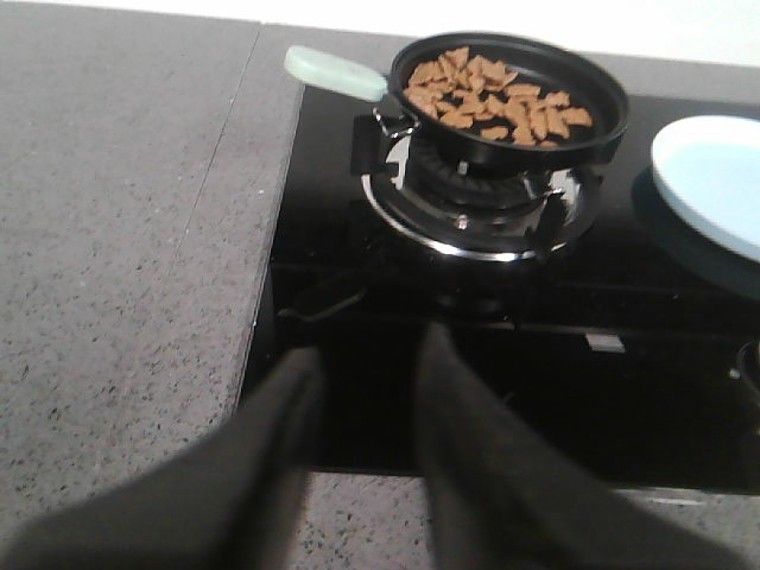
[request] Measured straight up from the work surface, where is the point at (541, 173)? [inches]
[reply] 2.5 inches
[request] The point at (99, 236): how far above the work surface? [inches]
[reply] 0.0 inches
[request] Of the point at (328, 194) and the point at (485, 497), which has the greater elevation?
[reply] the point at (485, 497)
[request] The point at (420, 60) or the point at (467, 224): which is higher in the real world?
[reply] the point at (420, 60)
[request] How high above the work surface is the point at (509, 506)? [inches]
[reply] 8.1 inches
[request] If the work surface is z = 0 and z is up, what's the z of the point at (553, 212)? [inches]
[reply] 2.1 inches
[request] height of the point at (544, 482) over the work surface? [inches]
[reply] 8.1 inches
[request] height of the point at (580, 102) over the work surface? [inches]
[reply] 2.7 inches
